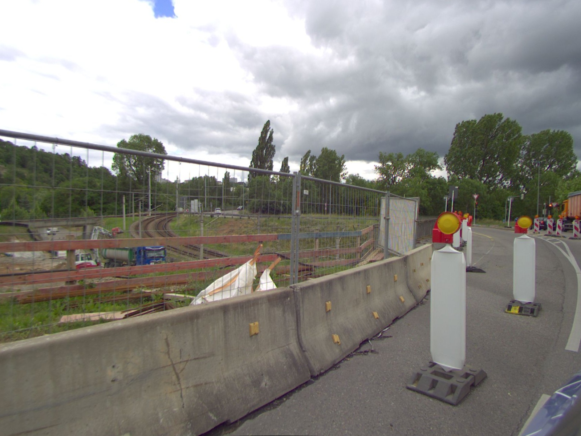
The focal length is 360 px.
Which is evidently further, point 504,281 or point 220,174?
point 504,281

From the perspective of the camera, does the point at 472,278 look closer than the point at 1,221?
Yes

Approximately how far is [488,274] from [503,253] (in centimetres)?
612

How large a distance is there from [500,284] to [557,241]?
15092mm

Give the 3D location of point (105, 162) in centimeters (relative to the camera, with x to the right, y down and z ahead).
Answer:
(-136, -39, 260)

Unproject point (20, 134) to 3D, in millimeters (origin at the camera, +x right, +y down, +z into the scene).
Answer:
(-1691, -503, 2194)

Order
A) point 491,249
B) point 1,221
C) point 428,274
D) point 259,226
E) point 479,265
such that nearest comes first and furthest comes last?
point 428,274
point 479,265
point 491,249
point 259,226
point 1,221

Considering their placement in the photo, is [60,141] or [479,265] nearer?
[60,141]

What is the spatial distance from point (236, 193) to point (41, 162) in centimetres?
169

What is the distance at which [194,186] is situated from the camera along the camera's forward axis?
3.15m

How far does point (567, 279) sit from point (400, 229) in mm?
4497

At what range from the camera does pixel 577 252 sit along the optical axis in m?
15.3

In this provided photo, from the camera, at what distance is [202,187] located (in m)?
3.24

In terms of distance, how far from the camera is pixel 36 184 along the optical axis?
7.59 ft

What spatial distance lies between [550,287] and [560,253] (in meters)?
8.75

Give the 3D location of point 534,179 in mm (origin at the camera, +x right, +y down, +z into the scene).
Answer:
(51774, -7857, 78408)

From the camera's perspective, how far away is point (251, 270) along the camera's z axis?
323 inches

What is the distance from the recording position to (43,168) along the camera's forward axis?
226cm

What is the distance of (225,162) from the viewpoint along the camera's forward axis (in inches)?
136

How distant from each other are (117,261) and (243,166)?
45.2 metres

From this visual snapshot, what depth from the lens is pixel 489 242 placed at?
19897 mm

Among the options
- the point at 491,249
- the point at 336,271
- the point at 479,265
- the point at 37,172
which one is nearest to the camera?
the point at 37,172

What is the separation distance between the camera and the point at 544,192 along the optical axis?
248 ft
